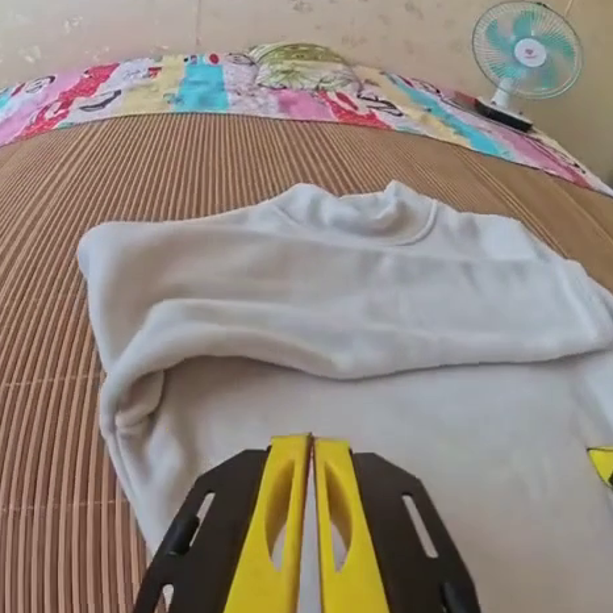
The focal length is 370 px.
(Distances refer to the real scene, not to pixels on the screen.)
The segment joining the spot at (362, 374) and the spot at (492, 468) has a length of 12.7 cm.
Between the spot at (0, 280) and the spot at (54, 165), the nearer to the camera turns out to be the spot at (0, 280).
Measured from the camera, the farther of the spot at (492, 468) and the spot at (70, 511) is the spot at (492, 468).
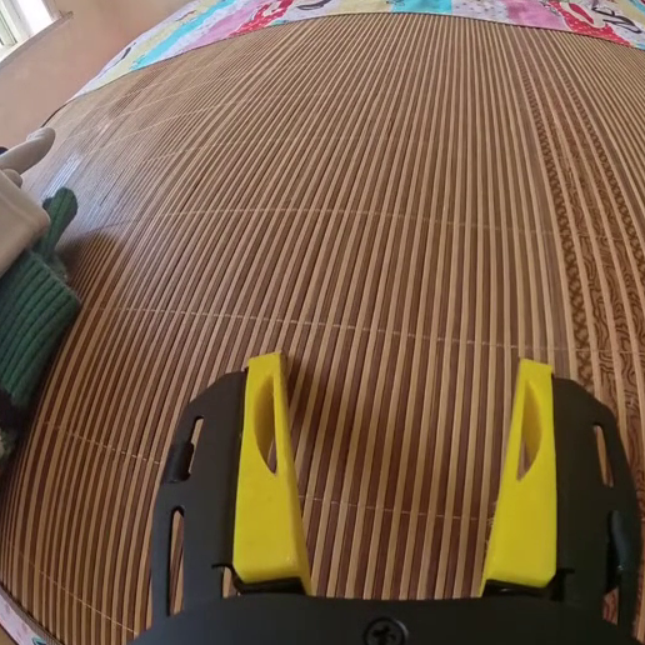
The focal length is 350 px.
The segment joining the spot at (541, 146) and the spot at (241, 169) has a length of 28.0 cm.
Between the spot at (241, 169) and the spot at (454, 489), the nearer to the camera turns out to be the spot at (454, 489).
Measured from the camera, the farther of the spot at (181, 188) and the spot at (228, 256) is the spot at (181, 188).
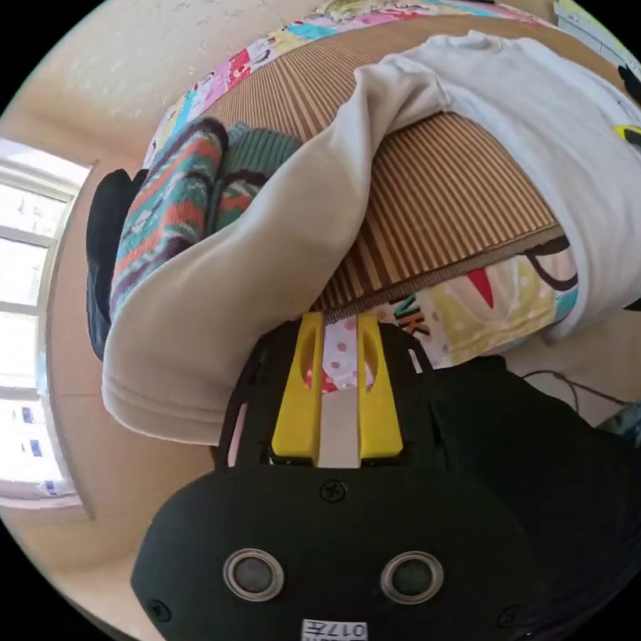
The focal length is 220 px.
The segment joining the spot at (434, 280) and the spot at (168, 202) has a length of 28.0 cm.
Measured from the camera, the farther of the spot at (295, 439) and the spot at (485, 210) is the spot at (485, 210).
